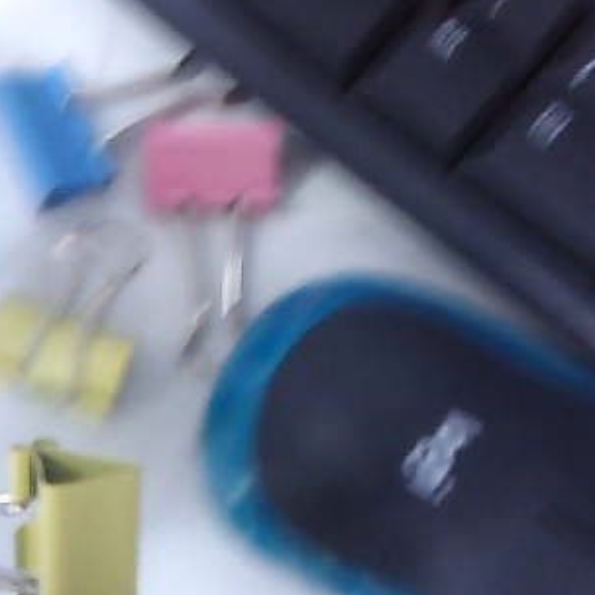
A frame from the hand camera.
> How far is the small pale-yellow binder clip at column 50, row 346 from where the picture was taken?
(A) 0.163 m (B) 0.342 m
(A)
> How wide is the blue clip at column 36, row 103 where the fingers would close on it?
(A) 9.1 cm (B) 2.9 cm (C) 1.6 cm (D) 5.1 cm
(C)
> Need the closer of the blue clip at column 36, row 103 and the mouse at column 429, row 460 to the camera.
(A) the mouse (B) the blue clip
(A)
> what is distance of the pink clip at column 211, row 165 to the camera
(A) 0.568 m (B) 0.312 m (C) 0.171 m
(C)
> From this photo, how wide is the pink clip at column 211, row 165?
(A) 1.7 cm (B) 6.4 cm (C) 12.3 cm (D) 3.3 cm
(A)
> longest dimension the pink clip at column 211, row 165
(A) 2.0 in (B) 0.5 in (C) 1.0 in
(C)
